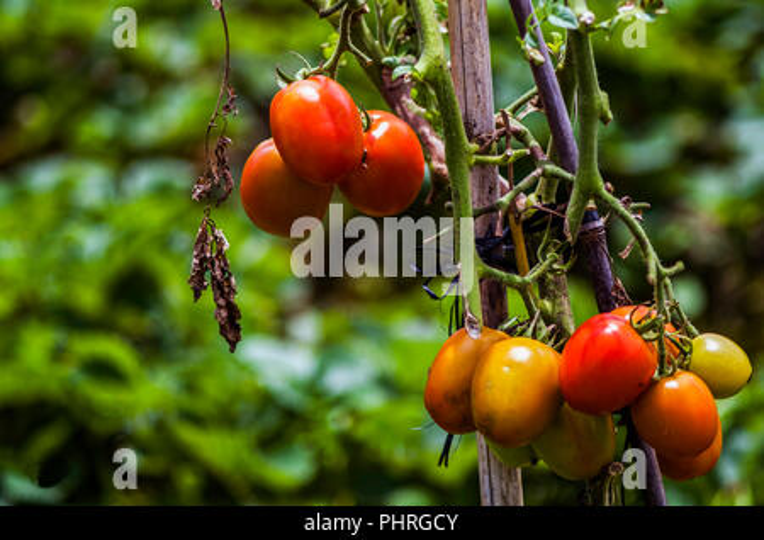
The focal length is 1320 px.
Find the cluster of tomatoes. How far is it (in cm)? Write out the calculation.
Position in the image: (584, 394)
Opposite edges: (425, 391), (737, 391)
Size in the image = 737 − 425 = 312 px
Actual size ≈ 16.6 cm
Depth = focal length × actual size ÷ size in the image = 1320 × 16.6 ÷ 312 = 70.2 cm
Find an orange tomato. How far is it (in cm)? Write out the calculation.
Position in the image: (455, 379)
Opposite edges: (442, 427), (483, 328)
Size in the image = √((483 − 442)² + (427 − 328)²) = 107 px
Actual size ≈ 5.8 cm
Depth = focal length × actual size ÷ size in the image = 1320 × 5.8 ÷ 107 = 71.6 cm
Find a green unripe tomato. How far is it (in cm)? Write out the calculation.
Position in the image: (720, 364)
Opposite edges: (698, 337), (741, 388)
Size in the image = √((741 − 698)² + (388 − 337)²) = 67 px
Actual size ≈ 3.6 cm
Depth = focal length × actual size ÷ size in the image = 1320 × 3.6 ÷ 67 = 70.9 cm
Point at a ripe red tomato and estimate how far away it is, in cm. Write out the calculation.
Position in the image: (318, 129)
Opposite edges: (296, 82), (338, 180)
Size in the image = √((338 − 296)² + (180 − 82)²) = 107 px
Actual size ≈ 5.8 cm
Depth = focal length × actual size ÷ size in the image = 1320 × 5.8 ÷ 107 = 71.6 cm
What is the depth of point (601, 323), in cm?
69.6
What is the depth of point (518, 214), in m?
0.77
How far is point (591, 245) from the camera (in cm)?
76.8
